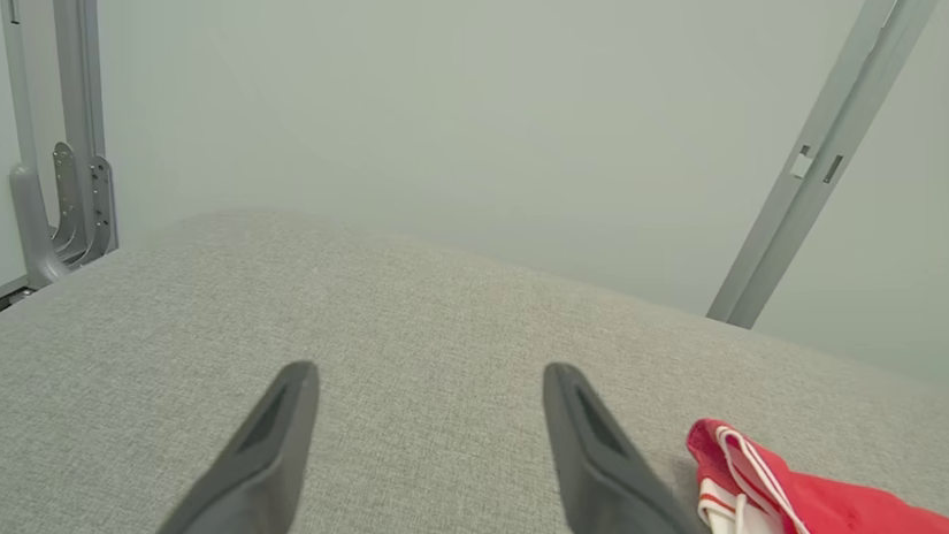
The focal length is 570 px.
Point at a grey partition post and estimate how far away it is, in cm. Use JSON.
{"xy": [865, 65], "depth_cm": 61.4}
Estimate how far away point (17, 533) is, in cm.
20.4
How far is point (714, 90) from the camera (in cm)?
64.0
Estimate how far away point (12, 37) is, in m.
0.642
